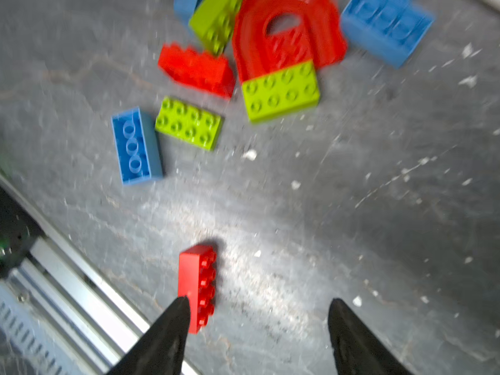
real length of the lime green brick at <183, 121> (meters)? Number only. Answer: 0.065
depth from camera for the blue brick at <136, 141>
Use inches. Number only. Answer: 7.9
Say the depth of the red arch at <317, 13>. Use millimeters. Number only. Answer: 186
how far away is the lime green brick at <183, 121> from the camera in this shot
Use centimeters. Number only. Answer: 20.7
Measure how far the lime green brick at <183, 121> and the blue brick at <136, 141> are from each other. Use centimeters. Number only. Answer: 4.8
